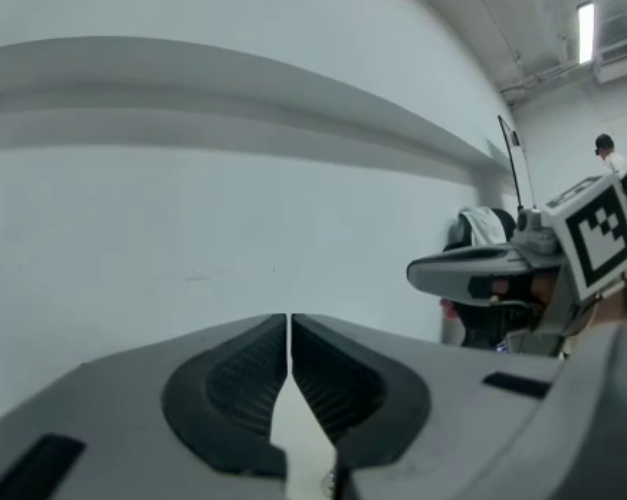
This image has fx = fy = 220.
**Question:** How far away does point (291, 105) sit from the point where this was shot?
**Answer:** Approx. 50 cm.

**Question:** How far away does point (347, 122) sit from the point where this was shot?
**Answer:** Approx. 64 cm.

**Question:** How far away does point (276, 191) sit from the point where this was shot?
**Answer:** Approx. 51 cm.

